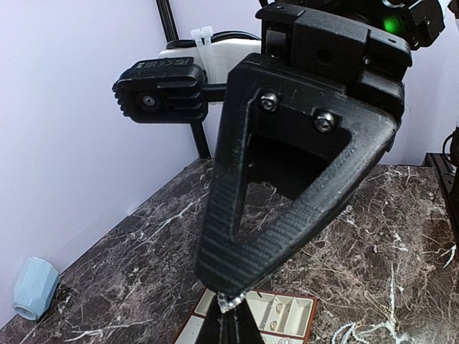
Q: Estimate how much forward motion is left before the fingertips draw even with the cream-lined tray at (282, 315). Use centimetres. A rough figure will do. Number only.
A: 11
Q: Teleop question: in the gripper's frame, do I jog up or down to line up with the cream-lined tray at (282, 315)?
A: down
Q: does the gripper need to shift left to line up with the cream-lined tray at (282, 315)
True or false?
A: False
